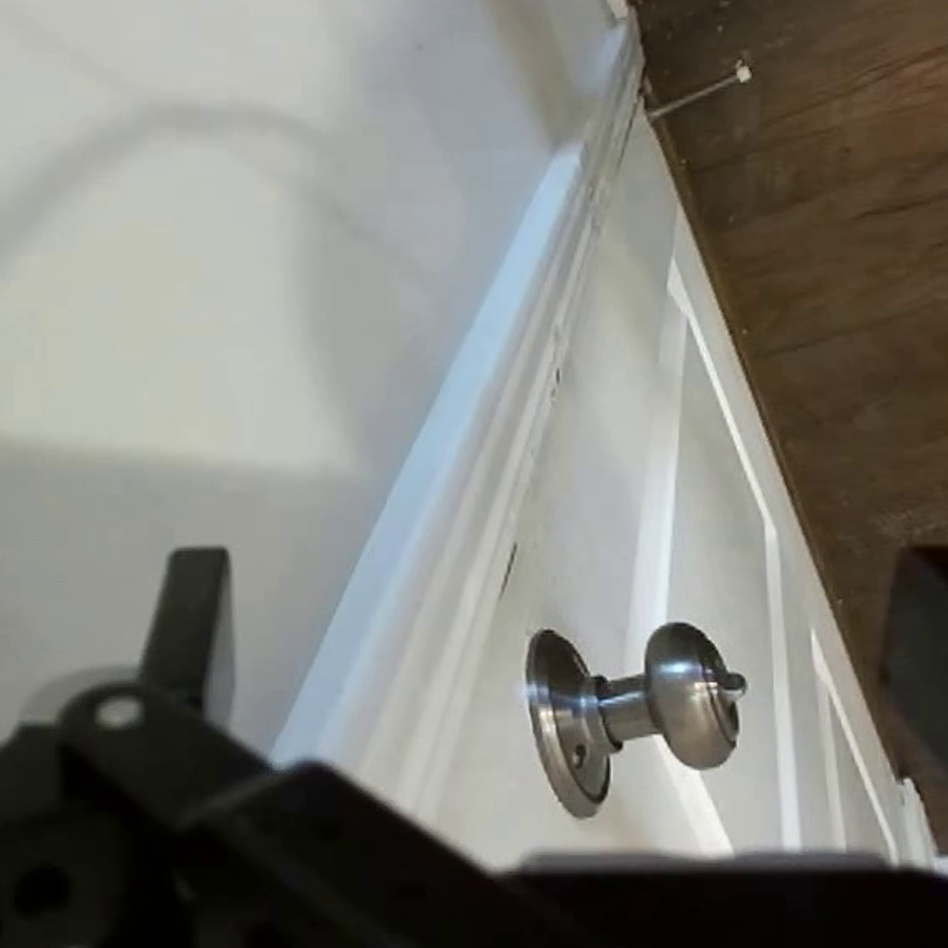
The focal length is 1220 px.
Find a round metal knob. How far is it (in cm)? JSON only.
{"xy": [676, 703], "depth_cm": 41.9}
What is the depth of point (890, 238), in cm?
128.9
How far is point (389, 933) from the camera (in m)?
0.080
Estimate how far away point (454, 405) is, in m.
0.405
